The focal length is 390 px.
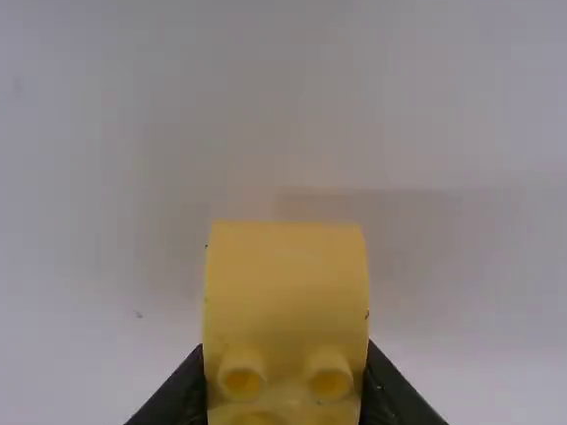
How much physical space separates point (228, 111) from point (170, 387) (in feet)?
0.189

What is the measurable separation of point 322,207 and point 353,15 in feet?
0.146

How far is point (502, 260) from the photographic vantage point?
0.372ft

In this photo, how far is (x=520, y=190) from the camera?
10.2 centimetres

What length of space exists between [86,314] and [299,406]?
73 millimetres

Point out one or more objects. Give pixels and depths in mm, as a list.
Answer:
- yellow block (284, 287): 72 mm

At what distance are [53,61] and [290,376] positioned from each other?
0.079 m

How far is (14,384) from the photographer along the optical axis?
0.125m

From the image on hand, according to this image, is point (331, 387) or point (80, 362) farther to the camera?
point (80, 362)

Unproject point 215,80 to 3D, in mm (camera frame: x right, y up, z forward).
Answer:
(-15, 28, 83)

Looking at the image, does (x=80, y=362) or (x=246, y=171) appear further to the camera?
(x=80, y=362)

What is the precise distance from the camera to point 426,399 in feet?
0.478

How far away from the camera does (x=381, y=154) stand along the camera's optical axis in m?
0.094

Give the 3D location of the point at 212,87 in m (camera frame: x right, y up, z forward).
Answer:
(-0.015, 0.027, 0.083)

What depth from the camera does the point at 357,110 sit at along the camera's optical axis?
88mm

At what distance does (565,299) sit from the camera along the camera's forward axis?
0.406 ft

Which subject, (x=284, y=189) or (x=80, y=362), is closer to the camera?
(x=284, y=189)

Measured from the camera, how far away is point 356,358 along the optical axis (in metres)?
0.074
